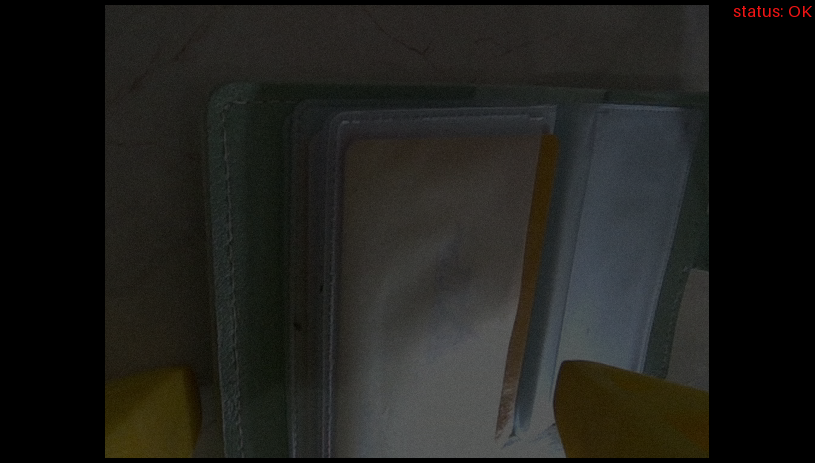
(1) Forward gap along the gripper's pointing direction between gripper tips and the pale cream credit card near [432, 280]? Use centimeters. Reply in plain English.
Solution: In the pointing direction, the distance still to close between the jaws and the pale cream credit card near [432, 280] is 1.4 cm.
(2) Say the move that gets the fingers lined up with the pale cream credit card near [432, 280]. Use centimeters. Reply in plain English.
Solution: You point straight at the pale cream credit card near [432, 280] after moving 1.2 cm right and 1.6 cm up.
